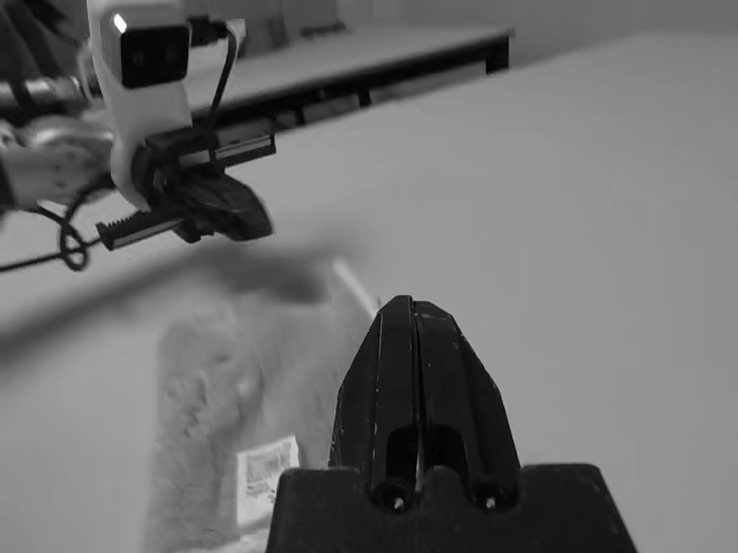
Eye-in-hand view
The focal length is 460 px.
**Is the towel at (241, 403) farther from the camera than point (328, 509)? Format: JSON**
{"answer": true}

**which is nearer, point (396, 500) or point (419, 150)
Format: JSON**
{"answer": "point (396, 500)"}

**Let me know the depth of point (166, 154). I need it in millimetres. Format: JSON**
{"answer_mm": 275}

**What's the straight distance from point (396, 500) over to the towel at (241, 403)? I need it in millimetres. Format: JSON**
{"answer_mm": 164}

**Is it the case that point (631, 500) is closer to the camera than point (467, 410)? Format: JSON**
{"answer": false}

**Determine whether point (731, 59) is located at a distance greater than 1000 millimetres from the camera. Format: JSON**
{"answer": false}

